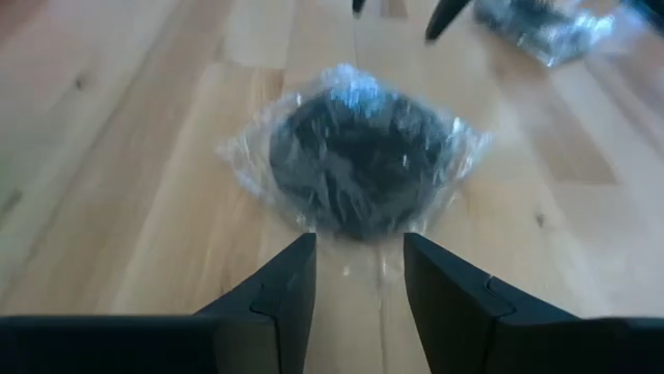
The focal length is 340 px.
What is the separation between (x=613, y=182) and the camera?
0.555ft

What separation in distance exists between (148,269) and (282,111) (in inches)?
3.83

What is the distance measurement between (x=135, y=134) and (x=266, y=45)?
101 mm

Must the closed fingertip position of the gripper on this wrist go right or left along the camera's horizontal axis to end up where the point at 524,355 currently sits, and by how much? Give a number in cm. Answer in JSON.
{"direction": "right", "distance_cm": 1.9}

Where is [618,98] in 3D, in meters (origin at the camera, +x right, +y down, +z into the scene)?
(0.189, -0.061, 0.220)

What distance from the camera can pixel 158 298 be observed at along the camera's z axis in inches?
4.32

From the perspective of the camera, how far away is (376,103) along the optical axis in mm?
176

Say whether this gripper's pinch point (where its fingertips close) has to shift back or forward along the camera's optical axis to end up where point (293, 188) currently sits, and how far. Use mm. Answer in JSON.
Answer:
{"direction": "forward", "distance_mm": 33}

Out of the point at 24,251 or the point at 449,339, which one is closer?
the point at 449,339

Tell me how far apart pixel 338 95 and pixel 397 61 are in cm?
6.4

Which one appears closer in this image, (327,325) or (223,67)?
(327,325)

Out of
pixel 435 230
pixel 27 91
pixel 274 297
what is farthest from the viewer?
pixel 27 91

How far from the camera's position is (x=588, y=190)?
16.3 centimetres

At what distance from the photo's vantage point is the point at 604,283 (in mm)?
132

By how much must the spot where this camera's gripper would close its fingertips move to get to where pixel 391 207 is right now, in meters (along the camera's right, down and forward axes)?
(0.014, -0.012, 0.032)

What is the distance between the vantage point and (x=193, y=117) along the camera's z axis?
16.4 centimetres

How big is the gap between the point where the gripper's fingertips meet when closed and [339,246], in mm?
22

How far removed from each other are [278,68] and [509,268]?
0.16 meters

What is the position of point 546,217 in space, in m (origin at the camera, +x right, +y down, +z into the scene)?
(0.095, 0.012, 0.150)

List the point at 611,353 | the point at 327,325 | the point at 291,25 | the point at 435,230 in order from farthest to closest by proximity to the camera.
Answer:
the point at 291,25
the point at 435,230
the point at 327,325
the point at 611,353

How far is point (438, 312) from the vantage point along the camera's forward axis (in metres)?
0.08

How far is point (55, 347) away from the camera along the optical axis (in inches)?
1.35

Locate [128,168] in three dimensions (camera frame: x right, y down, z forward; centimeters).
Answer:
(-8.7, -0.9, 14.1)

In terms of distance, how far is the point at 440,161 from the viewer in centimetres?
16.1

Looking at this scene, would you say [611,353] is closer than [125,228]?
Yes

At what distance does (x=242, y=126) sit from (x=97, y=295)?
0.09 metres

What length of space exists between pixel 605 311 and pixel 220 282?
14.2cm
